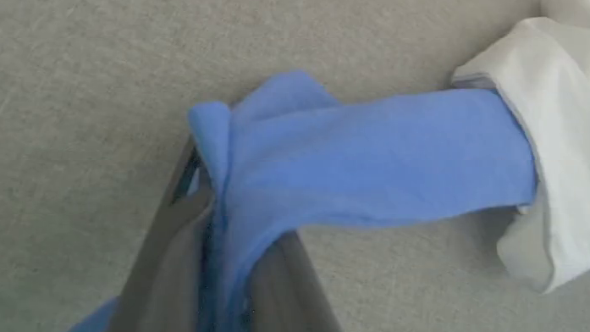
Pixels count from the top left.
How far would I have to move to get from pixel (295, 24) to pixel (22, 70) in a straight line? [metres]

0.124 m.

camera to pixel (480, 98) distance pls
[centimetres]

22.4 cm.

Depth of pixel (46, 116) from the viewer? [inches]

5.1 in.

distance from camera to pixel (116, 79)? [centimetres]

14.6 cm.

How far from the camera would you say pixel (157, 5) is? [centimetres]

15.8 cm.

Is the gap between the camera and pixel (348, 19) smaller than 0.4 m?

Yes.

